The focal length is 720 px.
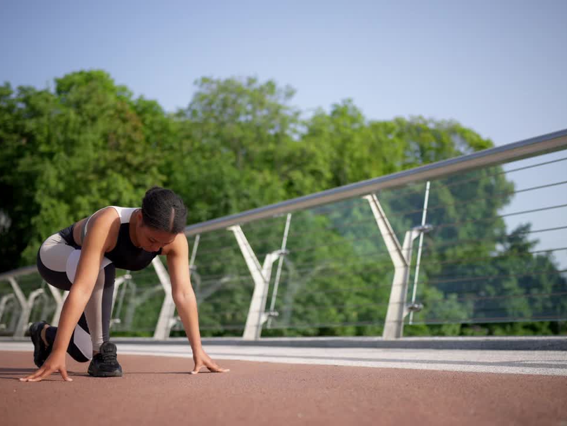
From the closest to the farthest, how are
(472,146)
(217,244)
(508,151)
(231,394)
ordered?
(231,394) → (508,151) → (217,244) → (472,146)

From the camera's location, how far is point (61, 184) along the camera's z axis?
2794cm

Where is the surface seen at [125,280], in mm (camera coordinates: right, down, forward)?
(-2019, 865, 9257)

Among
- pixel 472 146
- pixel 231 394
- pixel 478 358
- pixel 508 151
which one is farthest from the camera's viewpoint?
pixel 472 146

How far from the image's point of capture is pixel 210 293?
967 cm

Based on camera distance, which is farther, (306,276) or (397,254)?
(306,276)

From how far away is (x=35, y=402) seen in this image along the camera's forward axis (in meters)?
2.51

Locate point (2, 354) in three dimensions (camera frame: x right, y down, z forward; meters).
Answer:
(-2.29, 1.15, 5.91)

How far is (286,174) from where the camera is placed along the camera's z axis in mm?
34940

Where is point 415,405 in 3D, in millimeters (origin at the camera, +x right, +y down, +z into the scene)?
(395, 575, 2151)

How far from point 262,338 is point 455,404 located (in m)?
4.51

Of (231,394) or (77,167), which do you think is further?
(77,167)

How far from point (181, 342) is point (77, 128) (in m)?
23.2

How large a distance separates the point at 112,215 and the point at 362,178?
110 ft

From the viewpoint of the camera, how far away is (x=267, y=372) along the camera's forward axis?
3430mm

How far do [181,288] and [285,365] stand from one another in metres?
0.70

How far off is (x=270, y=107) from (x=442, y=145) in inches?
550

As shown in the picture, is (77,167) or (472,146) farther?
(472,146)

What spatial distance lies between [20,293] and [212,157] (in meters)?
21.8

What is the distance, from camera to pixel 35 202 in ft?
94.9

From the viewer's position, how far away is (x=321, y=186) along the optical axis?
116 feet

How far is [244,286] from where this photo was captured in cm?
863

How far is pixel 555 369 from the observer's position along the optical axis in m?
3.01
